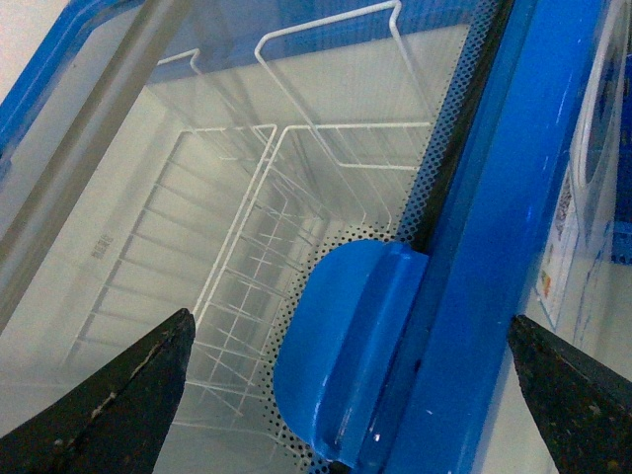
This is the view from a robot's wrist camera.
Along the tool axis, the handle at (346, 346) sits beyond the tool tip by 0.7 in.
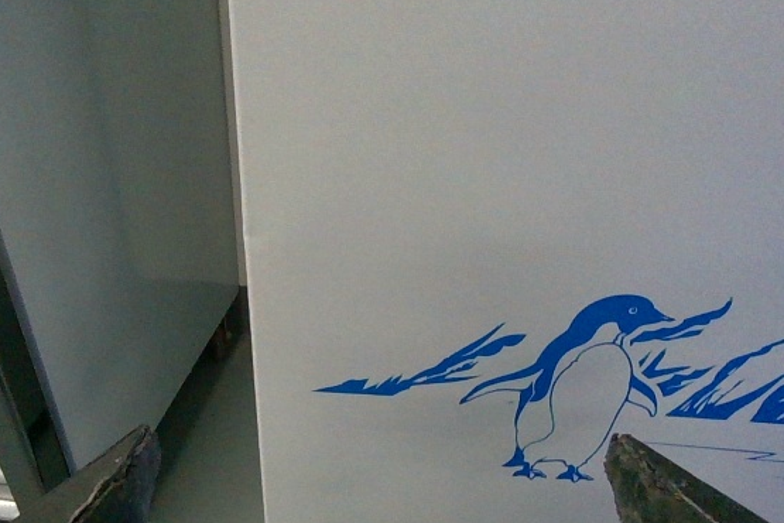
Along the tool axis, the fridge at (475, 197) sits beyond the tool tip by 5.9 in.
